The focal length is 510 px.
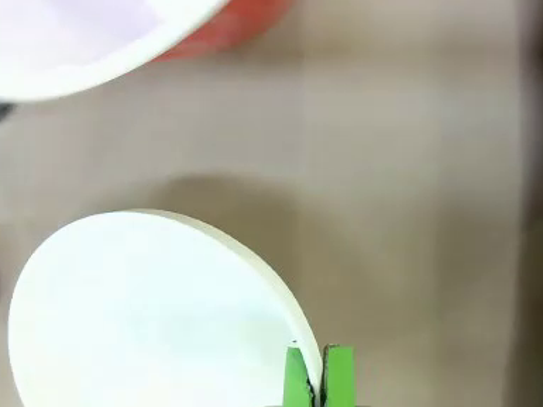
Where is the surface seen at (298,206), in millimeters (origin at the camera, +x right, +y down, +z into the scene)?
(10, 1, 186)

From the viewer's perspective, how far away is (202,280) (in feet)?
0.52

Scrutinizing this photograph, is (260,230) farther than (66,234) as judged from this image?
Yes

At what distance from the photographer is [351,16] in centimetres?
16.8

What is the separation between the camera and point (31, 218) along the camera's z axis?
0.21 metres

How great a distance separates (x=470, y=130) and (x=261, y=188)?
7.8cm

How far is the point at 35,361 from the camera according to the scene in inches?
6.60

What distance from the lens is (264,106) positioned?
0.18 m

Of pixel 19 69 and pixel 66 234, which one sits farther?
pixel 66 234

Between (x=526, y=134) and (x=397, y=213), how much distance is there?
0.06m

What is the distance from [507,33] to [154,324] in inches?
6.21

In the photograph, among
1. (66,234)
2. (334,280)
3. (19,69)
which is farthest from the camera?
(334,280)

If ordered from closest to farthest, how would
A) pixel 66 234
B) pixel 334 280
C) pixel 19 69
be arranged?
pixel 19 69
pixel 66 234
pixel 334 280

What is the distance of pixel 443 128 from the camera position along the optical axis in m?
0.17

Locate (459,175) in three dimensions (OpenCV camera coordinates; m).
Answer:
(0.066, -0.011, 0.171)

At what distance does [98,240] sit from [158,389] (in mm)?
63

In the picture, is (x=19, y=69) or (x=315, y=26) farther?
(x=315, y=26)

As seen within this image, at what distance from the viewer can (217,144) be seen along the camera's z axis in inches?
7.39

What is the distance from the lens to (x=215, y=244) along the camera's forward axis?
14.5cm

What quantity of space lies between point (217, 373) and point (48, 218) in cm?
10.3

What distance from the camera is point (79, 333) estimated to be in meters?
0.17

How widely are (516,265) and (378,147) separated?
0.223 feet

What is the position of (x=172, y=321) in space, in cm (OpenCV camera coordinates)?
(-3.4, 3.9, 16.7)
